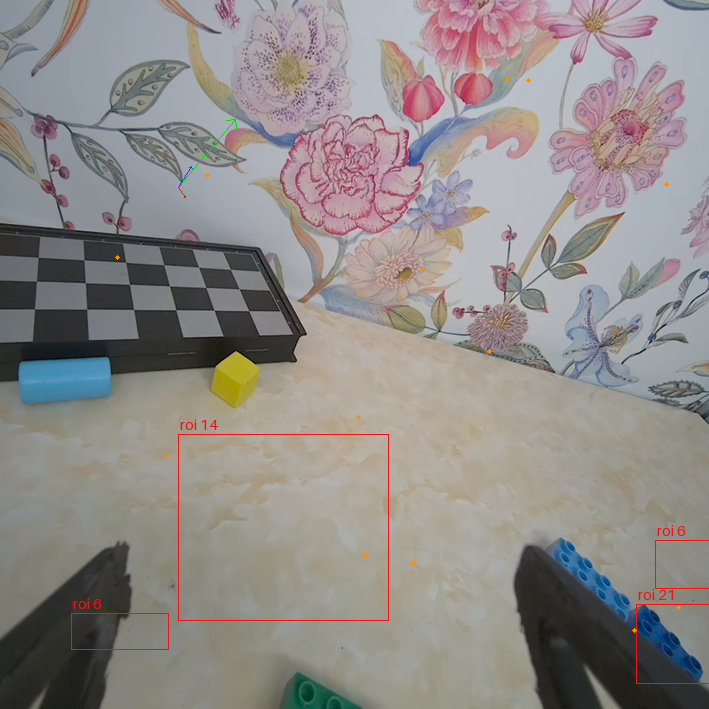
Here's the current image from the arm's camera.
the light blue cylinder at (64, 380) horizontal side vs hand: Left.
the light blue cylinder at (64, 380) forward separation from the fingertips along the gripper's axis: 0.186 m.
